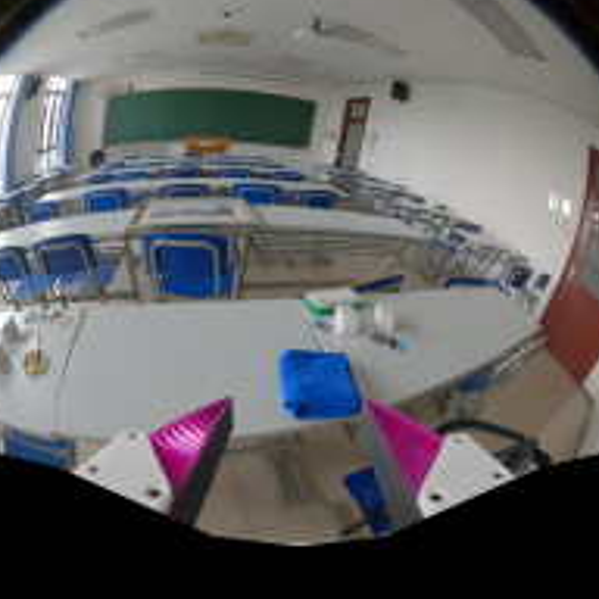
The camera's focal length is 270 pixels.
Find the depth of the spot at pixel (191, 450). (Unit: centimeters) Roughly 9.2 cm.
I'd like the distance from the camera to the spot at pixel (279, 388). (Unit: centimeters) Roughly 51.5 cm.
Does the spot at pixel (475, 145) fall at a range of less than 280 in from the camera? Yes.
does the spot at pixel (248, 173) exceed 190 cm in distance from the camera Yes.
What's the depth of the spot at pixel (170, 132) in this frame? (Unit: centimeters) Roughly 514.2 cm.
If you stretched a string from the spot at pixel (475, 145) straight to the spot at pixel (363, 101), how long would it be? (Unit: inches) Roughly 138.7 in.
